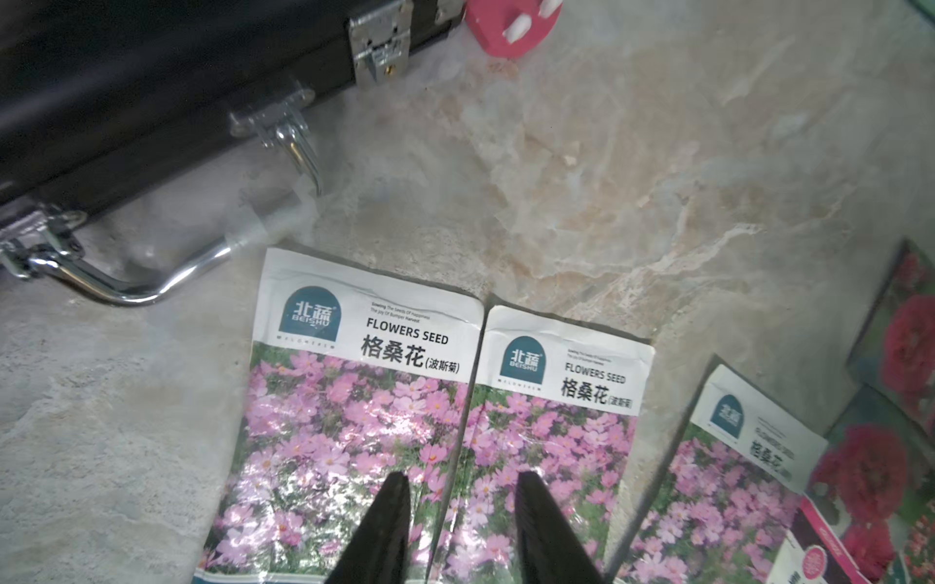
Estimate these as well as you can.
With respect to the gripper tips, the lateral displacement of the glossy magenta-bloom packet at (362, 361) is 5.2 cm left.
To be level with the glossy magenta-bloom packet at (362, 361), the gripper must still advance 7.5 cm.
